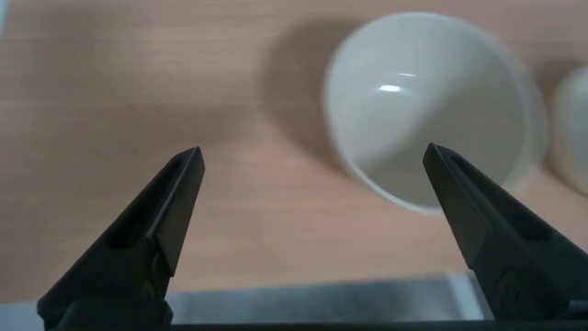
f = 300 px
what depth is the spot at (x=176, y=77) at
approx. 232 mm
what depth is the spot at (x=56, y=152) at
approx. 204 mm
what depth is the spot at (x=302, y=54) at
approx. 252 mm
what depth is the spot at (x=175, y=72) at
approx. 233 mm
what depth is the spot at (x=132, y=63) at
approx. 230 mm
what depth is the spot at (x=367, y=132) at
approx. 237 mm
